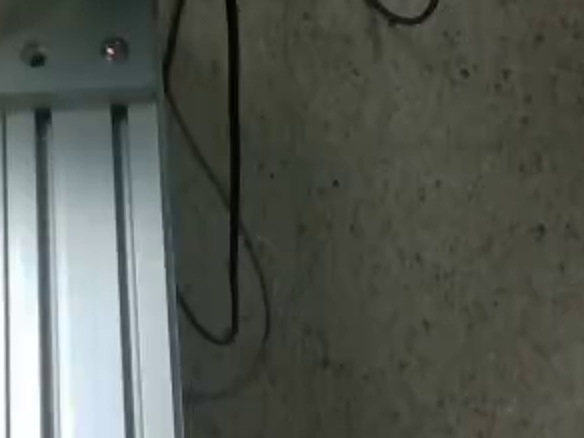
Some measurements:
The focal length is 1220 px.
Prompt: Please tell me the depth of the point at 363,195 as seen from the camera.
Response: About 132.1 cm from the camera.

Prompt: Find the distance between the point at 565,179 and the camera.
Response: Somewhere near 134.9 cm.

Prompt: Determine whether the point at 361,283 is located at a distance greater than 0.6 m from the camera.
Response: yes

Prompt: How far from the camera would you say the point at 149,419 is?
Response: Roughly 44.4 cm from the viewpoint.

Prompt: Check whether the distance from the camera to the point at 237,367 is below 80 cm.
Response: no

